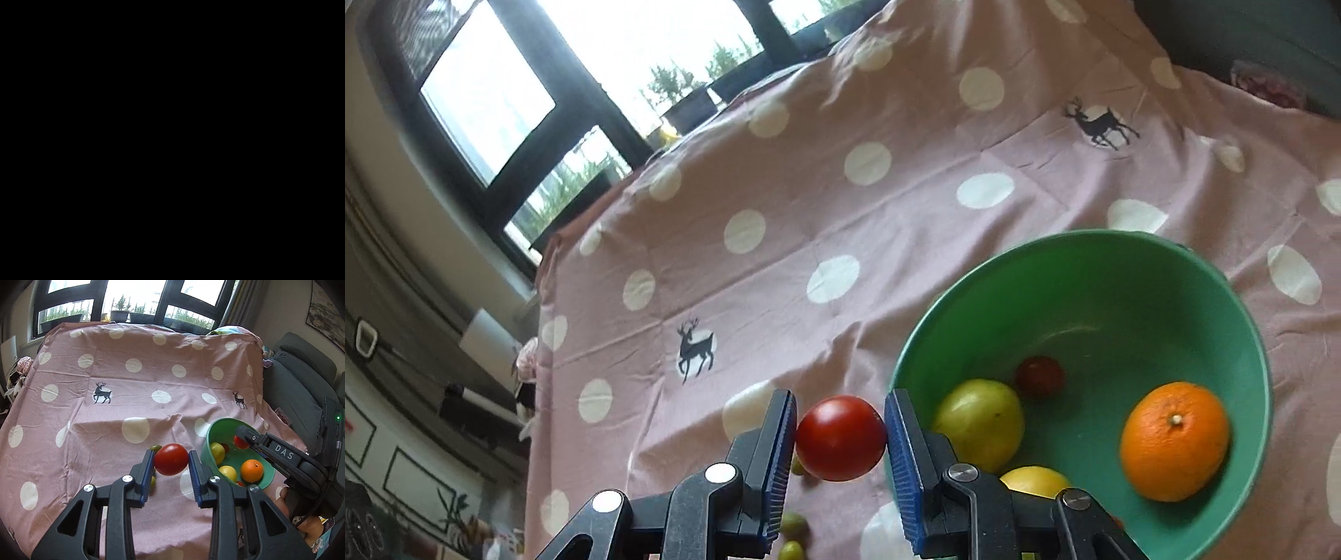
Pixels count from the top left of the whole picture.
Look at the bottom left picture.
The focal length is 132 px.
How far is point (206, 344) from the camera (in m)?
0.600
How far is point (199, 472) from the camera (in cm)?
8.6
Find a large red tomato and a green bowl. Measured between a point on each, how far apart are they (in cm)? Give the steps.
Large red tomato: at (171, 459), depth ≈ 10.8 cm
Green bowl: at (208, 446), depth ≈ 24.5 cm
Gap in the image plane ≈ 7.1 cm
Depth gap = 24.5 − 10.8 = 13.7 cm
Total distance = √(gap in the image plane² + depth gap²) = √(7.1² + 13.7²) = 15.4 cm
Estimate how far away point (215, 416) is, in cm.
44.5
